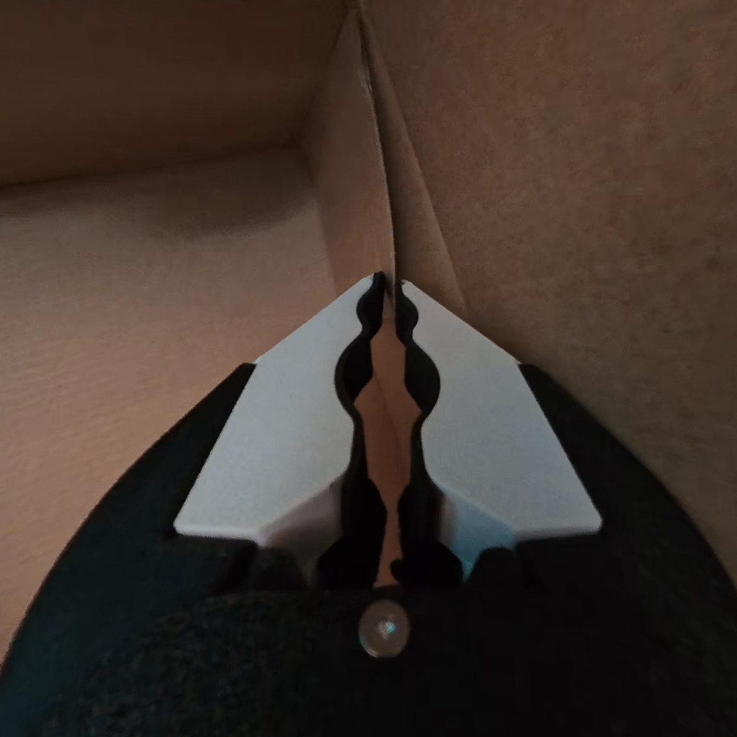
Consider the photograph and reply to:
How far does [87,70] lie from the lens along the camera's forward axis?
0.117 metres

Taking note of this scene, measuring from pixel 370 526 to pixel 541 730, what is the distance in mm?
178

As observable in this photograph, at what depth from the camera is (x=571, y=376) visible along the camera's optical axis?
0.292 ft

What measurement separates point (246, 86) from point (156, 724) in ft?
0.533

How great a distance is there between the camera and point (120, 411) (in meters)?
0.190

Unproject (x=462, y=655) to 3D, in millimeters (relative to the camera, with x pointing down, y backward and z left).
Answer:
(31, -50, -11)

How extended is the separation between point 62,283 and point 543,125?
0.186 meters

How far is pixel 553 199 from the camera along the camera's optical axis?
0.252 feet

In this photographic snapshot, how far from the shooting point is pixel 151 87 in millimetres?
130

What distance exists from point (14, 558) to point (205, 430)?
158 mm

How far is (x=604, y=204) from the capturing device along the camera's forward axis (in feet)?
0.221

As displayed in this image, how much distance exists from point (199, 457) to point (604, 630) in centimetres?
6.3

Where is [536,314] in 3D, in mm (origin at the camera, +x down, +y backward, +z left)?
(-12, -93, -37)

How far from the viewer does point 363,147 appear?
0.143 m

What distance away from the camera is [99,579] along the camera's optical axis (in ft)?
0.207

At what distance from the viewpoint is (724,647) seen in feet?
0.172

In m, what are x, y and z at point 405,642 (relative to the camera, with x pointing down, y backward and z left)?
(0.030, -0.052, -0.005)

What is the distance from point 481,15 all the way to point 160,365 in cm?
17.2
